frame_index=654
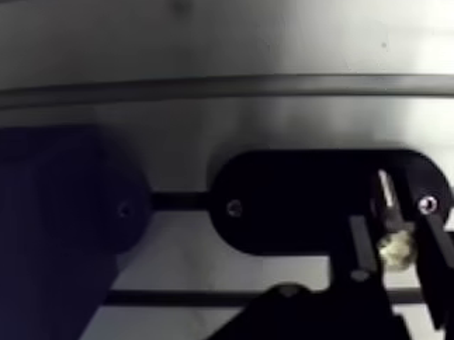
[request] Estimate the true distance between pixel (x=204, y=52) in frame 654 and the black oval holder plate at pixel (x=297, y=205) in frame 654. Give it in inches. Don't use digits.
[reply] Three inches
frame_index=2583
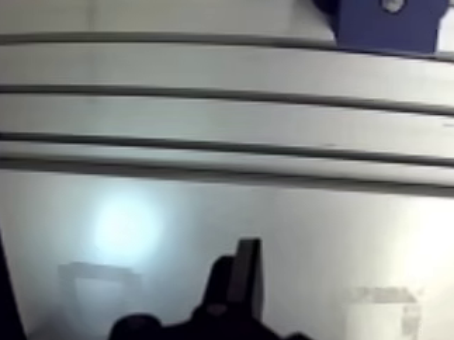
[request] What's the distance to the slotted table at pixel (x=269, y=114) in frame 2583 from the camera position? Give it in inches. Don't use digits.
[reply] Nineteen inches
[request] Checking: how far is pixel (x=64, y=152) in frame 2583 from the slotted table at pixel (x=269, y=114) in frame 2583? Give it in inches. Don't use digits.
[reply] Eight inches
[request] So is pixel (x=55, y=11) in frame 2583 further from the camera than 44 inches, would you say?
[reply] No
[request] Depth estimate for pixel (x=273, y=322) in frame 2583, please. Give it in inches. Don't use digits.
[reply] Twenty-two inches
